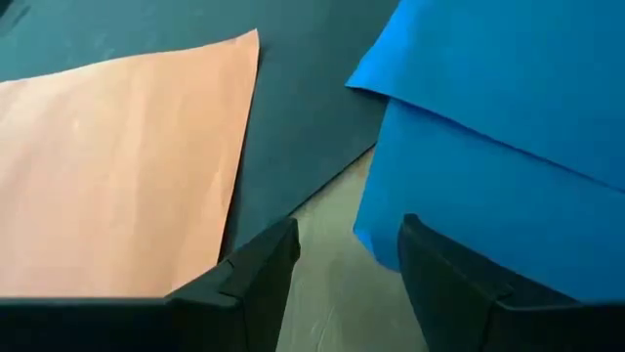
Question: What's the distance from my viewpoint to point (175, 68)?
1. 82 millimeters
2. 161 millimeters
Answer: 2

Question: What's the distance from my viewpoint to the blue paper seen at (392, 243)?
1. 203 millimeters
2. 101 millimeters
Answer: 2

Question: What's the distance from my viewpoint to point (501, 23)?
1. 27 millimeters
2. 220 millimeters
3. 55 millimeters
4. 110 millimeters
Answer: 4

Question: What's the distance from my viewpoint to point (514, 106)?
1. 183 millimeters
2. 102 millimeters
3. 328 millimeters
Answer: 2

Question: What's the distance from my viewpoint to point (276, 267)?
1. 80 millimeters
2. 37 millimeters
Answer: 1

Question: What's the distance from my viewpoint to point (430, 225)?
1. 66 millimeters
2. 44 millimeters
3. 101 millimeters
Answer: 3

